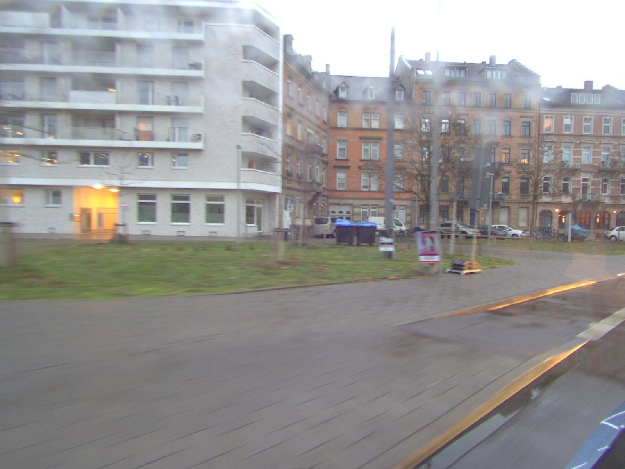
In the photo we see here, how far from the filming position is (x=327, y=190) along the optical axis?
46477mm

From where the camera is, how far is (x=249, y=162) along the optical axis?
36.7 m

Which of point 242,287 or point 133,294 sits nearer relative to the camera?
point 133,294

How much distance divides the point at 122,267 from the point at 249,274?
12.3ft

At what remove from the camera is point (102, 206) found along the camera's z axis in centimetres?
3561

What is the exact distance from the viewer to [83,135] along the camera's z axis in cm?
2967

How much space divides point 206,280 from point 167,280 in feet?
2.83

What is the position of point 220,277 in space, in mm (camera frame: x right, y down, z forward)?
(-2113, 949, 8835)

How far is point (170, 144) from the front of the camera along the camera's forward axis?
3014 cm

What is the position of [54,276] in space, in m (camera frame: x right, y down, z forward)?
(-5.59, 0.88, 8.25)

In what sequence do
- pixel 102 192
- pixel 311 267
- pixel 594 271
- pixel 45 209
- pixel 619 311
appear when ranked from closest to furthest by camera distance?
pixel 619 311 < pixel 311 267 < pixel 594 271 < pixel 45 209 < pixel 102 192

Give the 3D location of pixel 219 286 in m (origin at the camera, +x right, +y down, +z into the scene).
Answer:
(-1.86, 1.00, 7.68)

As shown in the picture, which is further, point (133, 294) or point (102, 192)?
point (102, 192)

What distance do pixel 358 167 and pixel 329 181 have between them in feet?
12.8

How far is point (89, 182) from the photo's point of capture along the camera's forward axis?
99.6 ft

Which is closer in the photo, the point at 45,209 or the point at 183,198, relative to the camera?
the point at 45,209

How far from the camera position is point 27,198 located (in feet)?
100

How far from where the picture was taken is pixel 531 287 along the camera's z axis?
941 centimetres

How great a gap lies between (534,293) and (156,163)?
28750mm

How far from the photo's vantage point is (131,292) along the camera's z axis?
22.3 ft

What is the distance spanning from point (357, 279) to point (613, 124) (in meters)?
56.8

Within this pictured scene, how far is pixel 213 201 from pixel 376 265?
22061mm

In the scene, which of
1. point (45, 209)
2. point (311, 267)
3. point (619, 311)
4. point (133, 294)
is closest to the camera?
point (133, 294)
